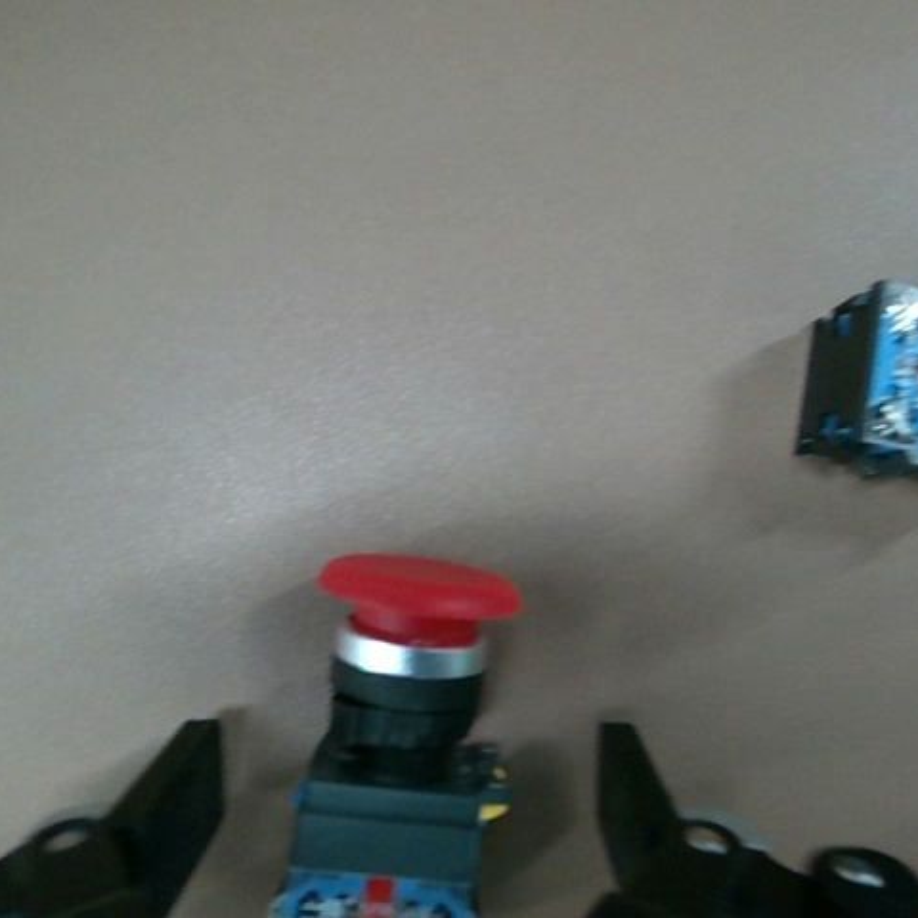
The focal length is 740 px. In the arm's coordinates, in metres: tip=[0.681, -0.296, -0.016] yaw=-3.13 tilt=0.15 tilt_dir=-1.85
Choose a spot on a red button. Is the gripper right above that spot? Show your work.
Red button: pixel (415, 699)
Going straight down, the gripper lands at: (410, 747)
Error right in the picture ~ 0.002 m
Error up in the picture ~ 0.020 m
Picture right, in the arm's axes = (cos(yaw), sin(yaw)) = (cos(-3.13), sin(-3.13)) = (-1.000, -0.012)
Picture up, in the arm's axes = (-sin(yaw), cos(yaw)) = (0.012, -1.000)
Move = error right * picture right + error up * picture up = 0.002 * (-1.000, -0.012) + 0.020 * (0.012, -1.000) = (-0.002, -0.020) m
Goal = tip + move = (0.681, -0.296) + (-0.002, -0.020) = (0.679, -0.316) m
Length of the move = sqrt((-0.002)**2 + (-0.020)**2) = 0.02010 m
Lined up (within 0.02 m)? 0.02010 >= 0.02, so no
